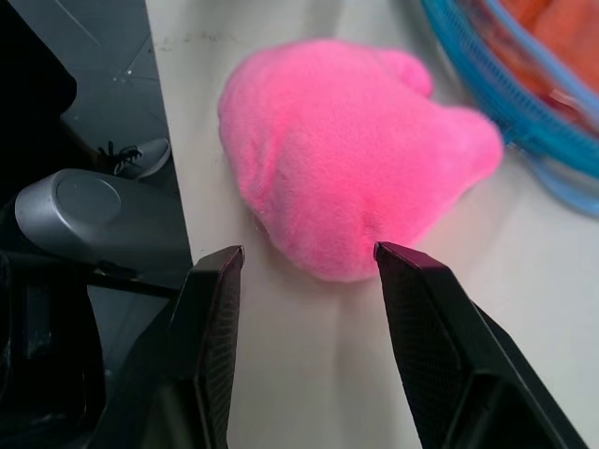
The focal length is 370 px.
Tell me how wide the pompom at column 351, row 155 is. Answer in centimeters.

7.9 cm.

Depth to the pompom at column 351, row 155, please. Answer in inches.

4.4 in.

